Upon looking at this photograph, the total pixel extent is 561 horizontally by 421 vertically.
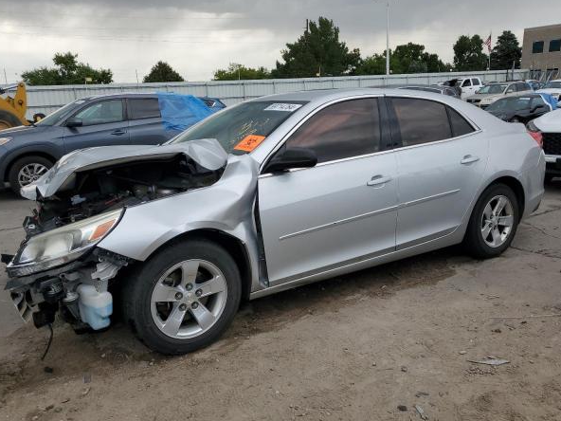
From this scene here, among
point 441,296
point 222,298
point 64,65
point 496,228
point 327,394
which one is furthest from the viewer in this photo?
point 64,65

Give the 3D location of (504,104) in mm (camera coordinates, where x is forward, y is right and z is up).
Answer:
(15284, 6726, 3171)

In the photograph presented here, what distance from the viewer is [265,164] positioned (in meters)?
3.51

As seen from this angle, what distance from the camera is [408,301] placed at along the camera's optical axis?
13.2 feet

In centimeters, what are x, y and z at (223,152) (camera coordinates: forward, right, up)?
(360, -41, 41)

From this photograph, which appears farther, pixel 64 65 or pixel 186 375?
pixel 64 65

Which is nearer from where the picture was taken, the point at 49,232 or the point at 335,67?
the point at 49,232

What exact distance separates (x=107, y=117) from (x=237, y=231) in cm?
658

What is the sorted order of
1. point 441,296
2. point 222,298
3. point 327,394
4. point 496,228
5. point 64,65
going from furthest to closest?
1. point 64,65
2. point 496,228
3. point 441,296
4. point 222,298
5. point 327,394

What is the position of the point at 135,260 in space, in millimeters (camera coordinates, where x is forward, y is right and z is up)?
(2954, -843, -290)

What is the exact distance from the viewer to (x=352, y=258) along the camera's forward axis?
3.90 meters

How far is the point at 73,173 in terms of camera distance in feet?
10.7

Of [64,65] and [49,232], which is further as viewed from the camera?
[64,65]

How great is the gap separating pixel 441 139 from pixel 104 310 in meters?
3.04

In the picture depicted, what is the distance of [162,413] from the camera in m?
2.70

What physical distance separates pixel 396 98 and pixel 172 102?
243 inches

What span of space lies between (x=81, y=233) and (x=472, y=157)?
326 cm

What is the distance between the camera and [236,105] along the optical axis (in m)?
4.64

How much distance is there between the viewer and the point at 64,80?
221ft

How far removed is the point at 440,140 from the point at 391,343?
1.91 m

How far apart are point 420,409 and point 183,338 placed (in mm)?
1478

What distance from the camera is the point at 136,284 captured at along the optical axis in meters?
3.00

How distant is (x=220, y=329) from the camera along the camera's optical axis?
3360mm
